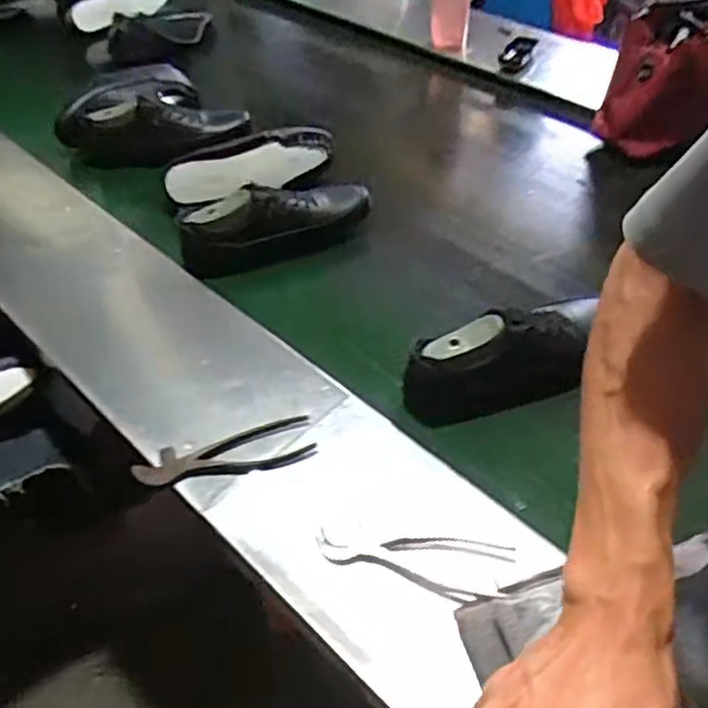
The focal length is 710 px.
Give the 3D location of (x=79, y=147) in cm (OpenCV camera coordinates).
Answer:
(-48.2, -36.1, 124.0)

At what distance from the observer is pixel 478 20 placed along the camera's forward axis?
1545 mm

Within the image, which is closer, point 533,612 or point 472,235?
point 533,612

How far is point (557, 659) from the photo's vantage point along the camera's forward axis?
388mm

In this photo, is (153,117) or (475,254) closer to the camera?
(475,254)

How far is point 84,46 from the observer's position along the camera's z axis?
1708 millimetres

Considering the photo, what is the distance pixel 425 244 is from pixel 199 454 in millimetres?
465

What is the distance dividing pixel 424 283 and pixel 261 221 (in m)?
0.250

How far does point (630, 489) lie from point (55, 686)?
4.070ft

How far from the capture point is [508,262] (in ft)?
3.405

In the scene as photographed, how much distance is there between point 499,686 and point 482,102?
4.025 ft

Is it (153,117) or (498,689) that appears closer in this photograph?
(498,689)

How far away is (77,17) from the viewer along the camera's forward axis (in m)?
1.616

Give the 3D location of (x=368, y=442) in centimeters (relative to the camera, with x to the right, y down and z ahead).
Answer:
(1.6, 10.0, 79.5)

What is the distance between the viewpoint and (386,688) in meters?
0.647

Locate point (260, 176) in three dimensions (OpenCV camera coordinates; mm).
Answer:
(-153, -291, 1158)

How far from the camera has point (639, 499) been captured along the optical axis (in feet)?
1.351

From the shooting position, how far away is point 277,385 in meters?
0.851

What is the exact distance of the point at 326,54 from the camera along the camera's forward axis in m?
1.347

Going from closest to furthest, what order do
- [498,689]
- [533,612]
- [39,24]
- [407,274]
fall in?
[498,689] → [533,612] → [407,274] → [39,24]

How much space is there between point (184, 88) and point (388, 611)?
1.051 metres

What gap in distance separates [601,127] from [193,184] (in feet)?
2.279

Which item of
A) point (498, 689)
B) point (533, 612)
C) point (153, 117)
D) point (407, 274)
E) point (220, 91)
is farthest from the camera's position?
point (220, 91)
